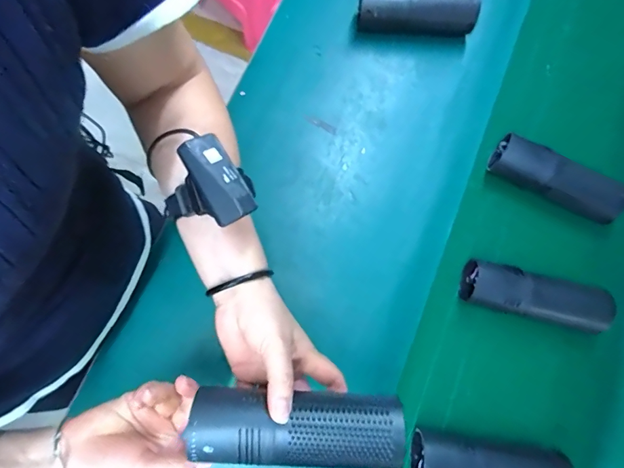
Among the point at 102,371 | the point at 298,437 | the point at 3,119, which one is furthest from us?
the point at 102,371

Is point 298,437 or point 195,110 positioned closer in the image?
point 298,437

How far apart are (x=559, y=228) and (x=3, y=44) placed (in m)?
0.582

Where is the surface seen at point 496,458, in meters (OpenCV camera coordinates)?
(0.200, 0.242, 0.429)

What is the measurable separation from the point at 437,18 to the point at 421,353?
47.2cm

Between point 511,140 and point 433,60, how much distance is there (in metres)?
0.169

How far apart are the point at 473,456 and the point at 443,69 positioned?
1.666 ft

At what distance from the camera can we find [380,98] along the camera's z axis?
1.873 ft

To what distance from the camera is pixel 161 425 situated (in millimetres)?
336

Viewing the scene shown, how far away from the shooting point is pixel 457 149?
547 mm

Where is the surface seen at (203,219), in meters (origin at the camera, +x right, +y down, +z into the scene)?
(-0.092, -0.012, 0.334)

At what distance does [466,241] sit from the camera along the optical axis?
0.556 metres

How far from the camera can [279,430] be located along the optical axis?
0.963 feet

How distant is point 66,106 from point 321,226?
365mm

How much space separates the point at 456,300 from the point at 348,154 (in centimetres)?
25.0

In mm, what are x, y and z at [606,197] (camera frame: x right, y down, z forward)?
(366, -45, 496)

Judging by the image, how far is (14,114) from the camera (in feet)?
0.554

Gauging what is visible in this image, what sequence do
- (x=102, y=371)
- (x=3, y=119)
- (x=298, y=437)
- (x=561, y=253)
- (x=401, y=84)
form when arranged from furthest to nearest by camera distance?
1. (x=401, y=84)
2. (x=561, y=253)
3. (x=102, y=371)
4. (x=298, y=437)
5. (x=3, y=119)

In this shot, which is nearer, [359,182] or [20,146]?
[20,146]

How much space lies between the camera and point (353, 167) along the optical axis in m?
0.538

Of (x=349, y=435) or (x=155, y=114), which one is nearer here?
(x=349, y=435)

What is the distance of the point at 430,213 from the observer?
1.716 feet

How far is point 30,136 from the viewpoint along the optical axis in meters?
0.178
